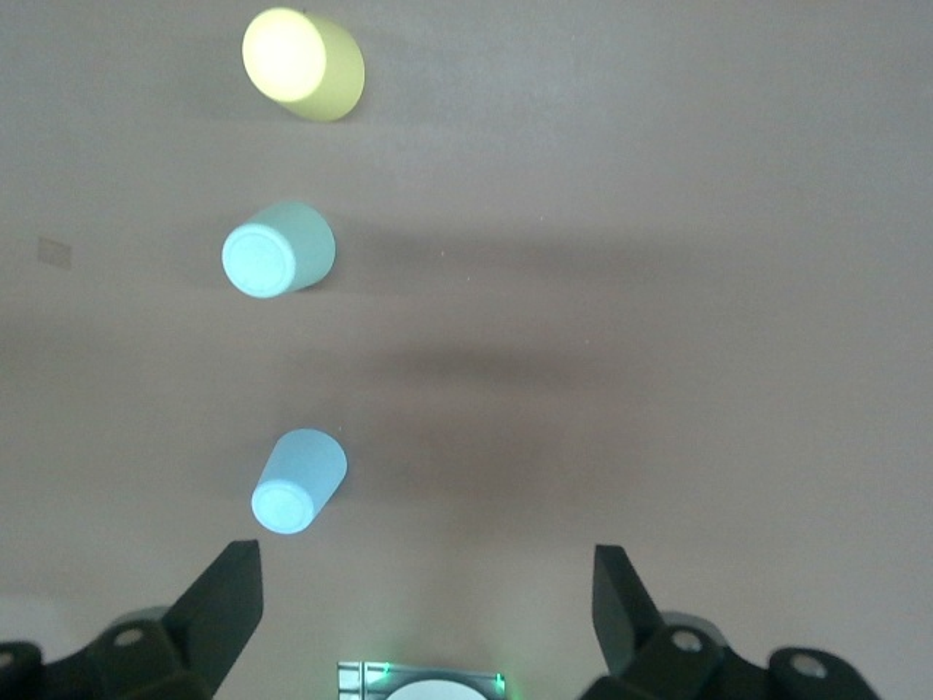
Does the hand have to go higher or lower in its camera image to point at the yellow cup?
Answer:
Up
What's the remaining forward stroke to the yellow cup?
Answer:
23.8 cm
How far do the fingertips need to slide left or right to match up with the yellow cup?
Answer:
Left: 9.9 cm
